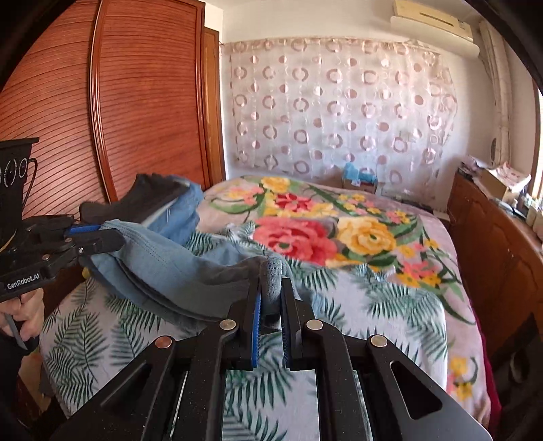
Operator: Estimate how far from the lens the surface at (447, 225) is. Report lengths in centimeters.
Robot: 139.8 centimeters, roughly.
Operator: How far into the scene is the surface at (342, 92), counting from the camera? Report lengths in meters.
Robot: Close to 1.427 meters.
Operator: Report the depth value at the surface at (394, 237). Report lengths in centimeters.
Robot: 91.6 centimeters, roughly.
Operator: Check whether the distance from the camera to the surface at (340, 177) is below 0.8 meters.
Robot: No.
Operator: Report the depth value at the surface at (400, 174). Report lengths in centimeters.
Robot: Depth: 156.7 centimeters.
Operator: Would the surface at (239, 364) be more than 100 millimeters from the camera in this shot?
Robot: No.
